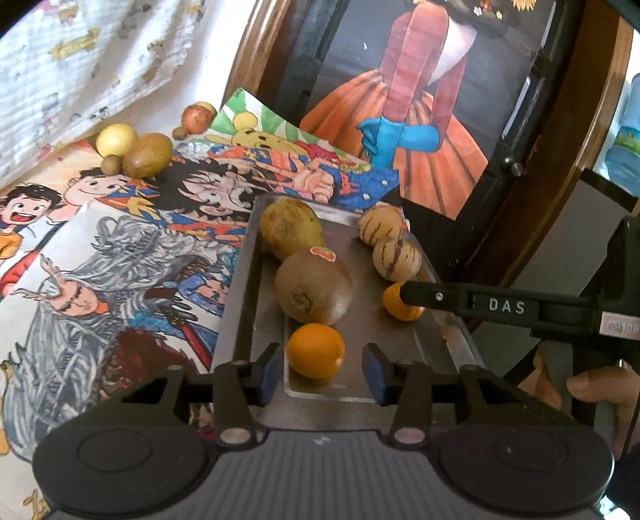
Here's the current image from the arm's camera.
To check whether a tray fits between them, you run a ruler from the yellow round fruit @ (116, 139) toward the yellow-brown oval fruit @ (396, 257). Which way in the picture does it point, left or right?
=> Right.
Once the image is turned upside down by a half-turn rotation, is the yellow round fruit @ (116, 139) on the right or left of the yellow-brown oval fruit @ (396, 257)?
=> Right.
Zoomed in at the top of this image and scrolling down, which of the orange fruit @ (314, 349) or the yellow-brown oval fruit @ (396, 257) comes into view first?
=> The yellow-brown oval fruit.
